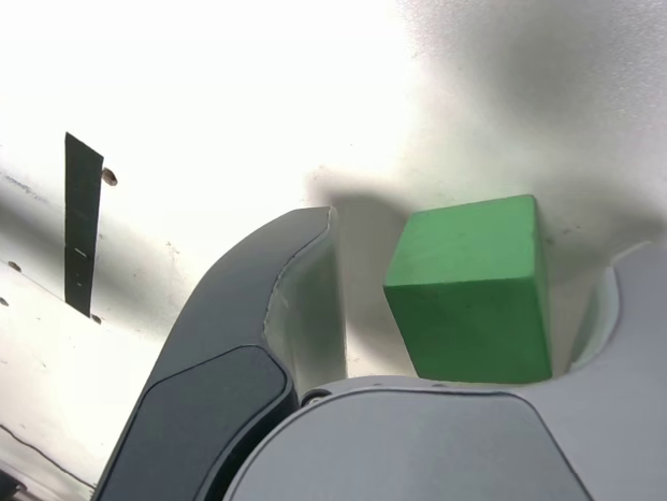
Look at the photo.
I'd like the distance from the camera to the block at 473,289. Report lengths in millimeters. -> Around 107 mm
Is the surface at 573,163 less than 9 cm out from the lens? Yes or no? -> No
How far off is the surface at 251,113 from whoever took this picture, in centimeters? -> Around 14.6 cm
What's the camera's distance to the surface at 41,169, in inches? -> Around 8.1 in
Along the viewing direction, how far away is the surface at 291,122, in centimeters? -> Around 14.2 cm
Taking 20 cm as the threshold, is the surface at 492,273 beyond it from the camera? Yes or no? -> No
